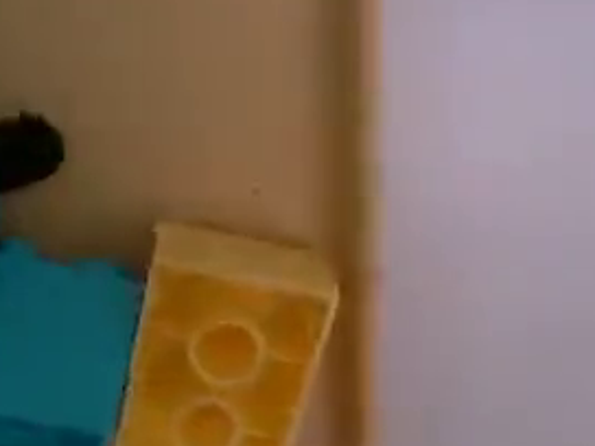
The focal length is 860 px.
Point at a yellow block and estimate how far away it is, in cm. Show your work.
Location: (222, 370)
Edge pixels: (131, 354), (309, 390)
Size in pixels = √((309 - 131)² + (390 - 354)²) = 182 px
True size ≈ 3.2 cm
Depth = focal length · true size / size in pixels = 860 · 3.2 / 182 = 15.1 cm
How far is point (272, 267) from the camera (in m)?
0.146
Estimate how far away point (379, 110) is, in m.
0.157
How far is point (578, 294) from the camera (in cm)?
17.3
